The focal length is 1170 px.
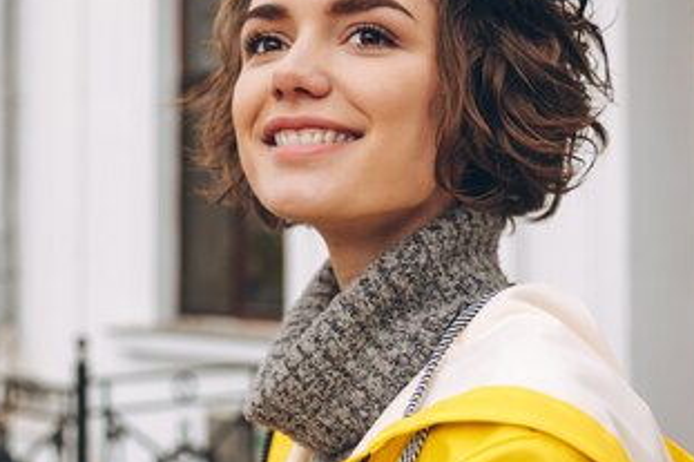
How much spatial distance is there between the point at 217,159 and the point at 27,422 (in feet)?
21.5

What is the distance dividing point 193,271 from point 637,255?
3.29m

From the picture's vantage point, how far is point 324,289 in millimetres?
1630

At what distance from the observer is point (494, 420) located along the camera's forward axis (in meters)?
1.06

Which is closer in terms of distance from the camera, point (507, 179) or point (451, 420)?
point (451, 420)

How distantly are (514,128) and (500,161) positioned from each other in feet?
0.15

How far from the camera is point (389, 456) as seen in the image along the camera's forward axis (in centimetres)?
117

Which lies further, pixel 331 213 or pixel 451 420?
pixel 331 213

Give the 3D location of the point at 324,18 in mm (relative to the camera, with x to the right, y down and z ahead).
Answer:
(-27, -256, 1405)

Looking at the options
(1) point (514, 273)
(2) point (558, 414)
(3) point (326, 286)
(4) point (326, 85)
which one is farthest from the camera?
(1) point (514, 273)

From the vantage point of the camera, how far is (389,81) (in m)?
1.37

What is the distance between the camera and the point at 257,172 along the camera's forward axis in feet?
4.76

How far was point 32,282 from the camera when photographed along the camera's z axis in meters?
8.11

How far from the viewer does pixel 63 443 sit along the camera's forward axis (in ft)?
18.6

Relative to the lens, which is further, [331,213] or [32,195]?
[32,195]

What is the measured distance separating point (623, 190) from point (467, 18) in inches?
151

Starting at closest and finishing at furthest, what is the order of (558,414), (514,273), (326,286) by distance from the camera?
1. (558,414)
2. (326,286)
3. (514,273)

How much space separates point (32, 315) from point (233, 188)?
6.52 m

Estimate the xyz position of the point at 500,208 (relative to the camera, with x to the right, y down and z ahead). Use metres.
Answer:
(0.20, -0.03, 1.51)

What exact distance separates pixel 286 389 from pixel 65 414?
4485 mm

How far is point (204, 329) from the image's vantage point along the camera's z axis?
7.02 m

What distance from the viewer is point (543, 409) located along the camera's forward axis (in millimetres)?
1067

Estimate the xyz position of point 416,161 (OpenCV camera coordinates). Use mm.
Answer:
(82, -83, 1394)
